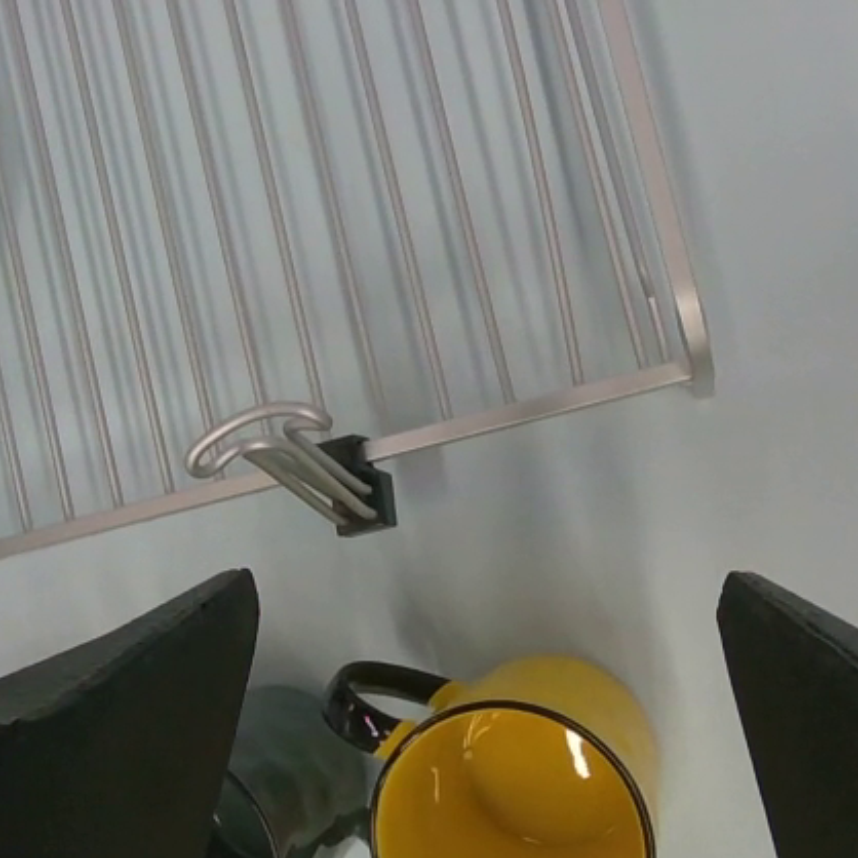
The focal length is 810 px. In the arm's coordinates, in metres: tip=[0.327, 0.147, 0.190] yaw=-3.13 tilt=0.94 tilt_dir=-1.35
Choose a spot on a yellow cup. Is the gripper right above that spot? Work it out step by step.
Yellow cup: at (514, 852)
Going straight down, the gripper lands at: (614, 551)
Error right in the picture ≈ -0.035 m
Error up in the picture ≈ -0.113 m
Picture right, in the arm's axes = (cos(yaw), sin(yaw)) = (cos(-3.13), sin(-3.13)) = (-1.000, -0.012)
Picture up, in the arm's axes = (-sin(yaw), cos(yaw)) = (0.012, -1.000)
Move = error right × picture right + error up × picture up = -0.035 × (-1.000, -0.012) + (-0.113) × (0.012, -1.000) = (0.034, 0.113) m
New position = tip + move = (0.327, 0.147) + (0.034, 0.113) = (0.361, 0.260) m
Length of the move = √(0.034² + 0.113²) = 0.118 m
Lined up (within 0.02 m)? 0.118 ≥ 0.02, so no
